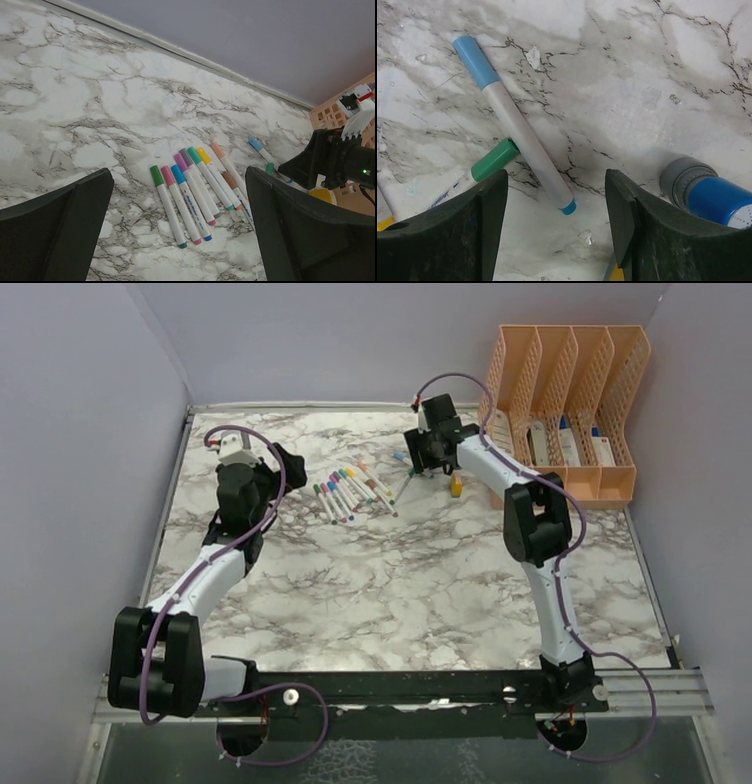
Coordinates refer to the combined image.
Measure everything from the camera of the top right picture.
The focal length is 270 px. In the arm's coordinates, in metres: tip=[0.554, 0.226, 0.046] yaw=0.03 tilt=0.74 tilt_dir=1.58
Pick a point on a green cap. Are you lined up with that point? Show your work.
Green cap: pixel (494, 160)
Spot straight below the gripper: (556, 167)
Gap right in the image ≈ -0.038 m
Gap up in the image ≈ 0.005 m
Image right, in the arm's axes = (cos(yaw), sin(yaw)) = (cos(0.03), sin(0.03)) = (1.000, 0.030)
Image up, in the arm's axes = (-sin(yaw), cos(yaw)) = (-0.030, 1.000)
Move = gap right × image right + gap up × image up = -0.038 × (1.000, 0.030) + 0.005 × (-0.030, 1.000) = (-0.038, 0.004) m
Goal = tip + move = (0.554, 0.226) + (-0.038, 0.004) = (0.516, 0.230) m
Length of the move = √((-0.038)² + 0.004²) = 0.038 m
Lined up (within 0.02 m)? 0.038 ≥ 0.02, so no
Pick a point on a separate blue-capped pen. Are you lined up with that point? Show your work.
Separate blue-capped pen: pixel (515, 127)
Spot straight below the gripper: (556, 167)
Gap right in the image ≈ -0.024 m
Gap up in the image ≈ 0.025 m
Image right, in the arm's axes = (cos(yaw), sin(yaw)) = (cos(0.03), sin(0.03)) = (1.000, 0.030)
Image up, in the arm's axes = (-sin(yaw), cos(yaw)) = (-0.030, 1.000)
Move = gap right × image right + gap up × image up = -0.024 × (1.000, 0.030) + 0.025 × (-0.030, 1.000) = (-0.025, 0.024) m
Goal = tip + move = (0.554, 0.226) + (-0.025, 0.024) = (0.529, 0.250) m
Length of the move = √((-0.025)² + 0.024²) = 0.035 m
Lined up (within 0.02 m)? 0.035 ≥ 0.02, so no
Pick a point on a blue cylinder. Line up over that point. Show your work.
Blue cylinder: pixel (709, 197)
Spot straight below the gripper: (556, 167)
Gap right in the image ≈ 0.074 m
Gap up in the image ≈ -0.006 m
Image right, in the arm's axes = (cos(yaw), sin(yaw)) = (cos(0.03), sin(0.03)) = (1.000, 0.030)
Image up, in the arm's axes = (-sin(yaw), cos(yaw)) = (-0.030, 1.000)
Move = gap right × image right + gap up × image up = 0.074 × (1.000, 0.030) + (-0.006) × (-0.030, 1.000) = (0.074, -0.004) m
Goal = tip + move = (0.554, 0.226) + (0.074, -0.004) = (0.628, 0.222) m
Length of the move = √(0.074² + (-0.004)²) = 0.074 m
Lined up before moving (within 0.02 m)? 0.074 ≥ 0.02, so no
